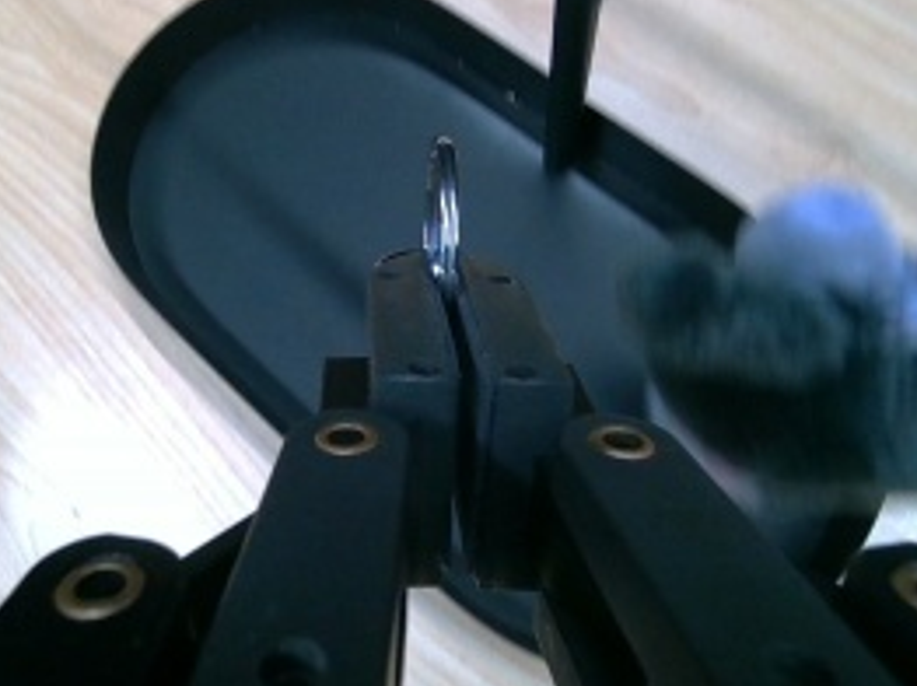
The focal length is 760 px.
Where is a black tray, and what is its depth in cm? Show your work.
Location: (288, 96)
Edges: (266, 415), (512, 53)
Apparent size = √((512 − 266)² + (415 − 53)²) = 438 px
Real size ≈ 16.4 cm
Distance = focal length × real size / apparent size = 760 × 16.4 / 438 = 28.5 cm
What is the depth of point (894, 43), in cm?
28.1
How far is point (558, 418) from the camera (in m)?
0.079
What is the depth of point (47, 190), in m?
0.325
